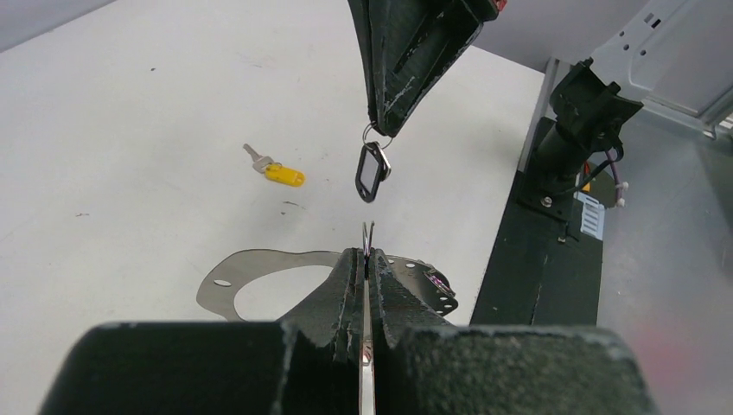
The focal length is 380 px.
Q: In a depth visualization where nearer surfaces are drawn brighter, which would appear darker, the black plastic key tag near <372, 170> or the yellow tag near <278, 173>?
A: the yellow tag
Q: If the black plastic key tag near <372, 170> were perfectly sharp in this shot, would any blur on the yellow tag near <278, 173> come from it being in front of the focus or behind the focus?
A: behind the focus
